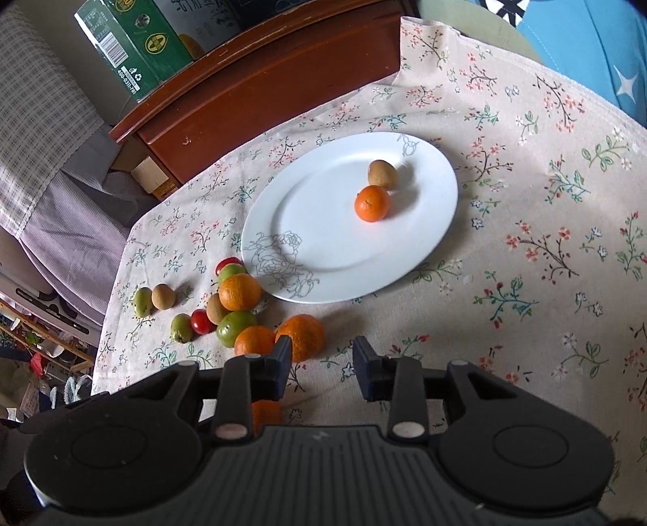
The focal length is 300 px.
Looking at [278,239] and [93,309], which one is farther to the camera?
[93,309]

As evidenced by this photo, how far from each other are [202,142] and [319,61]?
0.215 meters

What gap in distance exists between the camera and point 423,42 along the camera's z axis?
27.7 centimetres

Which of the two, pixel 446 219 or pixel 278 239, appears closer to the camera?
pixel 446 219

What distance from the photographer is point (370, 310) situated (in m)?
0.207

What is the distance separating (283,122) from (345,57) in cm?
13.6

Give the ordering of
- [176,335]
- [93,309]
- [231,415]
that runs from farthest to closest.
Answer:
[93,309] → [176,335] → [231,415]

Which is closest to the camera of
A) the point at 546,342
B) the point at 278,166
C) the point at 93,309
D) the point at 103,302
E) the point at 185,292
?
the point at 546,342

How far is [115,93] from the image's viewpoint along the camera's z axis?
0.598 m

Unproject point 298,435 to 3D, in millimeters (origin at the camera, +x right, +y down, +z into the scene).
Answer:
(-4, 34, 55)

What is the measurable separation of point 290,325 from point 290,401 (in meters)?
0.054

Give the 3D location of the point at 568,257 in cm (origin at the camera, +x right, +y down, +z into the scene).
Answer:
(17.5, -1.1, 15.7)

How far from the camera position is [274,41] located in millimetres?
308

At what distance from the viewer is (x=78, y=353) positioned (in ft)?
2.381

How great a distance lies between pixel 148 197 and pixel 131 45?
1.326 feet

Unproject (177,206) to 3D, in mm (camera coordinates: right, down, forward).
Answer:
(-230, -106, 442)

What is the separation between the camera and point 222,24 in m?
0.399

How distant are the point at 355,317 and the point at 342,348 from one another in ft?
0.080

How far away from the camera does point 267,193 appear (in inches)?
12.71

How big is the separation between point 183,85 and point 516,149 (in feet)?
1.342

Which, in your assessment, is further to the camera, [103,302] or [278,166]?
[103,302]

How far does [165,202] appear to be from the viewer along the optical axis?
463 mm

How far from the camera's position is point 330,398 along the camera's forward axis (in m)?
0.182
